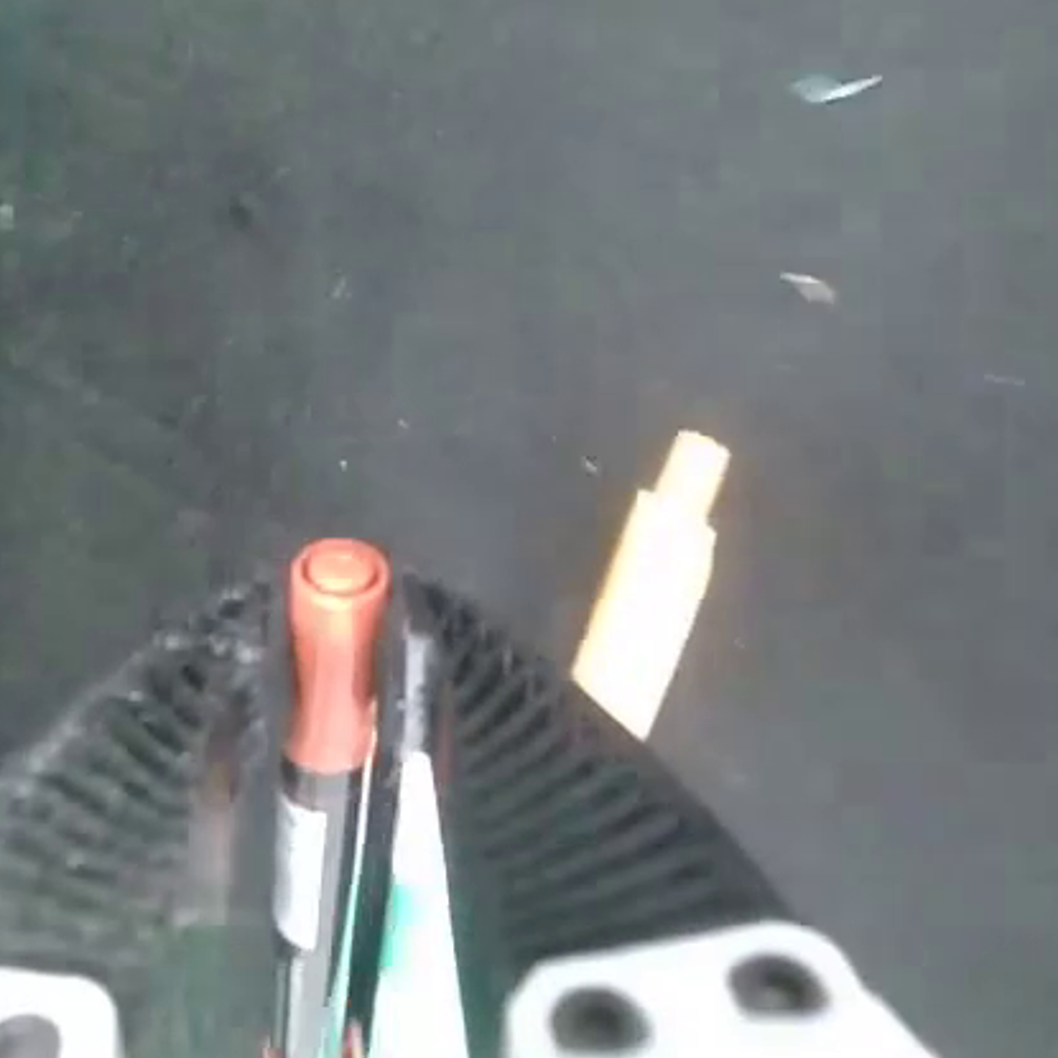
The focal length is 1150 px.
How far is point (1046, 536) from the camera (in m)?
0.18
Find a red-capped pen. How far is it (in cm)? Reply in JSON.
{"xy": [330, 707], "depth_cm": 12.8}
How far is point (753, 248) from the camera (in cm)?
16.5
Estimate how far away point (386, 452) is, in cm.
17.3
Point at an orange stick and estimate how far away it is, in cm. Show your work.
Pixel: (651, 582)
Endpoints: (611, 563), (704, 598)
Size in the image = √((704 − 611)² + (598 − 563)²) = 99 px
Real size ≈ 1.6 cm
Distance = focal length × real size ÷ size in the image = 1150 × 1.6 ÷ 99 = 18.6 cm
